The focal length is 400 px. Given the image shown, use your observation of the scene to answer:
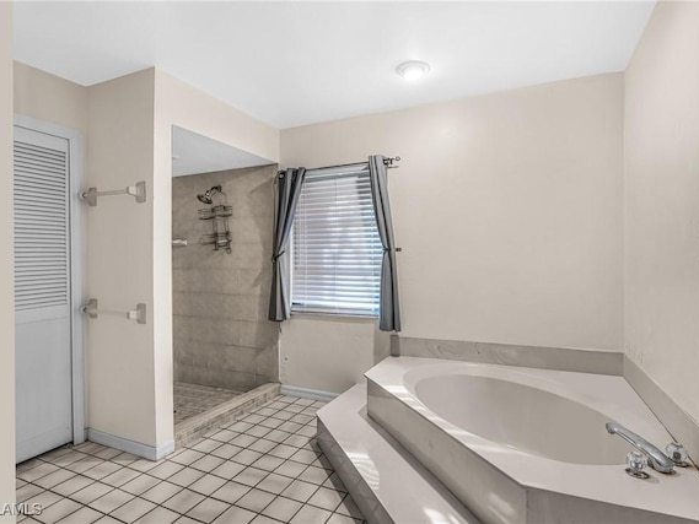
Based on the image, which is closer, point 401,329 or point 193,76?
point 193,76

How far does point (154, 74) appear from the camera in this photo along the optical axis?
233cm

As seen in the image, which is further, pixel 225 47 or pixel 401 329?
pixel 401 329

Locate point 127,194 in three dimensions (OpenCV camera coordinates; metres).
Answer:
(-1.34, -0.41, 2.42)

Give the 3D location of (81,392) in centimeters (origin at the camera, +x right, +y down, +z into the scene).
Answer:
(-171, 83, 256)

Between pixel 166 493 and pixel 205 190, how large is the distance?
263cm

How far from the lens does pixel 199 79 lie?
2497mm

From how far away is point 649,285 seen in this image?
76.4 inches

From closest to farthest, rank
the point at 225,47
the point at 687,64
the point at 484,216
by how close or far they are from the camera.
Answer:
the point at 687,64 → the point at 225,47 → the point at 484,216

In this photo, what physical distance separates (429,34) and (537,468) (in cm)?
200

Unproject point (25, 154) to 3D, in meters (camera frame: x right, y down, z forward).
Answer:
(-1.85, -0.62, 2.29)

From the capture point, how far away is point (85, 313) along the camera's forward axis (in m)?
2.58

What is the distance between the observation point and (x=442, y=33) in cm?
202

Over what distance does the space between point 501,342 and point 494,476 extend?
1.35m

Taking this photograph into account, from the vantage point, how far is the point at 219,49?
2.17 m

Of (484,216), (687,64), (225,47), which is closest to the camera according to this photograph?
(687,64)

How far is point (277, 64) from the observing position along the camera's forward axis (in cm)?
233

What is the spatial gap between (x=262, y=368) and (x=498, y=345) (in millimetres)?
1994

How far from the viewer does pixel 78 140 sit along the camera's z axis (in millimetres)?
2534

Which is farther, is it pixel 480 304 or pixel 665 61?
pixel 480 304

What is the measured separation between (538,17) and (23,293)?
3.09 metres

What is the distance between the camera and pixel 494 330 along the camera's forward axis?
2706mm

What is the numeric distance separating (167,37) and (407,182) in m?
1.73
